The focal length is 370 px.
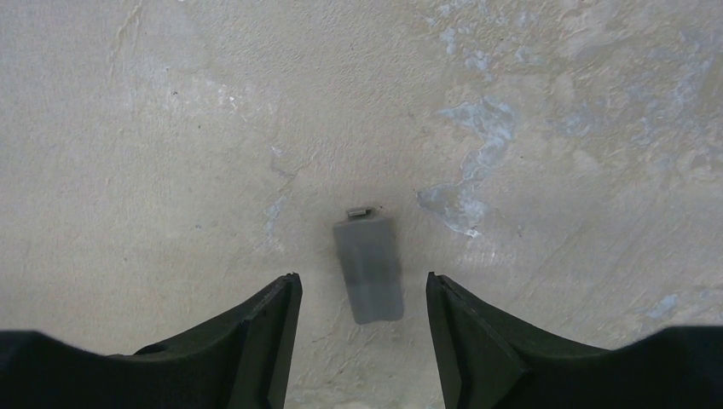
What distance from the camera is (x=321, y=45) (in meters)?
0.147

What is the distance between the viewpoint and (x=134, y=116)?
0.157m

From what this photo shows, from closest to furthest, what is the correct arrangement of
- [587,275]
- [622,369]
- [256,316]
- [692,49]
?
[622,369], [256,316], [692,49], [587,275]

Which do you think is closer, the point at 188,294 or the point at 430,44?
the point at 430,44

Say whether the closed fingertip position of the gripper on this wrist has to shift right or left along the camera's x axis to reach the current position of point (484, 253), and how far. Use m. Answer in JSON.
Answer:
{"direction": "right", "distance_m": 0.055}

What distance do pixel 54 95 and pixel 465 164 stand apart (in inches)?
7.03

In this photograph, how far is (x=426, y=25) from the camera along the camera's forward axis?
14.4cm

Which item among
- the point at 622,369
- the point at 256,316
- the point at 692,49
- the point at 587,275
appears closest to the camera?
the point at 622,369

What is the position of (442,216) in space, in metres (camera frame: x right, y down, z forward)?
(0.033, 0.003, 0.165)

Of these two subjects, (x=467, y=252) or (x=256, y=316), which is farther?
(x=467, y=252)

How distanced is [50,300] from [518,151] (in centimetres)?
23.7

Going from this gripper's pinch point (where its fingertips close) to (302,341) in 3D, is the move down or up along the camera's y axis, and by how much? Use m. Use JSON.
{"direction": "down", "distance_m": 0.040}

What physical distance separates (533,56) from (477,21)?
0.026 metres

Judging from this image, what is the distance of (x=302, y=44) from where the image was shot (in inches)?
5.80

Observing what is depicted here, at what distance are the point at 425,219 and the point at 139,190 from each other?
0.130 m

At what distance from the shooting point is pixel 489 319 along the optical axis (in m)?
0.091

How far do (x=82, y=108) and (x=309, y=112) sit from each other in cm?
9.8

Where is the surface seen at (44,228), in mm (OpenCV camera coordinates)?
(-154, 9, 174)

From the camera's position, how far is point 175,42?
0.487ft

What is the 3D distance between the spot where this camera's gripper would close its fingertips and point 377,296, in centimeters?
3.1

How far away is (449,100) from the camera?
151 mm

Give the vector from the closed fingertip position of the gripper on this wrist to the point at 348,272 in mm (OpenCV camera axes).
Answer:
(-7, 3, 22)

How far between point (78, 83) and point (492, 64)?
0.564 ft

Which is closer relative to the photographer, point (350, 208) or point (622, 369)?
point (622, 369)

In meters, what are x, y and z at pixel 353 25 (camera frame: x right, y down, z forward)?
(-0.006, -0.072, 0.145)

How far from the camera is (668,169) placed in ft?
0.512

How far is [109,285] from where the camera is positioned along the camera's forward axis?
0.182 metres
